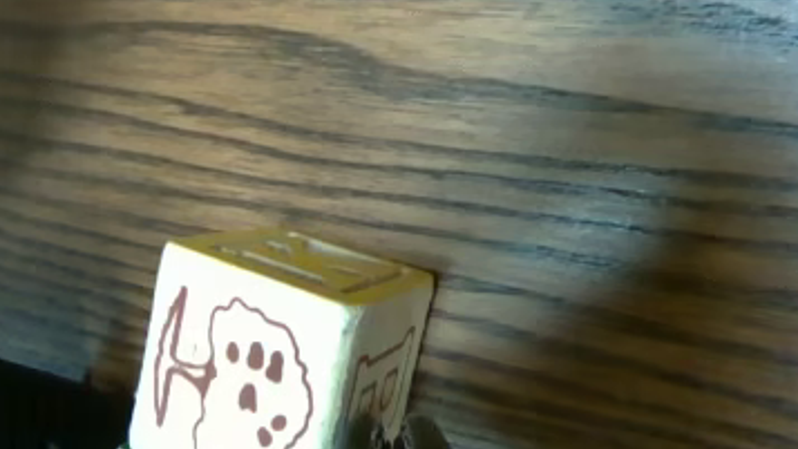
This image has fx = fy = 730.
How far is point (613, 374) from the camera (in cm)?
10.3
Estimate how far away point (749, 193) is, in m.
0.096
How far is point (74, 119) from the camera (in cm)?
14.2
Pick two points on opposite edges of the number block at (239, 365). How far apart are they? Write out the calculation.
True size ~ 3.9 cm
Opposite edges: (148, 343), (404, 407)
Apparent size = sqrt((404 - 148)**2 + (407 - 343)**2) = 264 px
